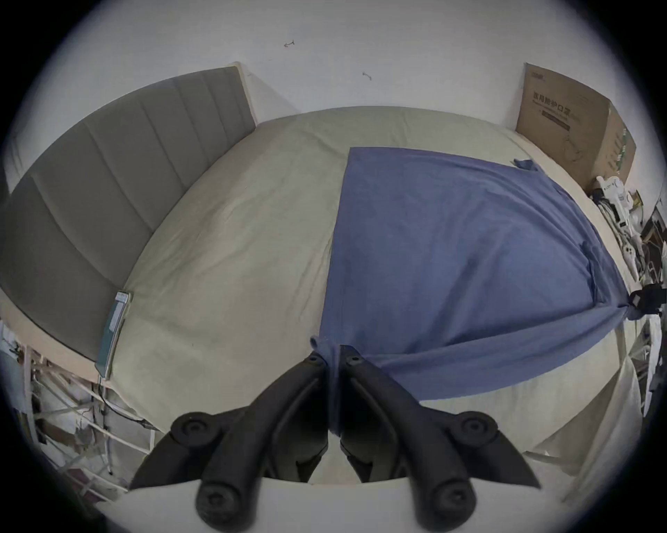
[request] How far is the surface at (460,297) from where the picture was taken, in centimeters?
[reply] Its depth is about 17.3 cm.
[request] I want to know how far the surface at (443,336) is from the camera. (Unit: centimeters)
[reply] Somewhere near 15.6 cm.
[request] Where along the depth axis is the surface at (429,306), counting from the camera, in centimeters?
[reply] Roughly 17.3 cm from the viewpoint.
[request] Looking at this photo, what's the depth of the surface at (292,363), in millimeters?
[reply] Estimated at 156 mm.
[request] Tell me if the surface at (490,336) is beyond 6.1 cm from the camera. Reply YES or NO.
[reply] YES
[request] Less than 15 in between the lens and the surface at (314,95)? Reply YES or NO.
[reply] NO
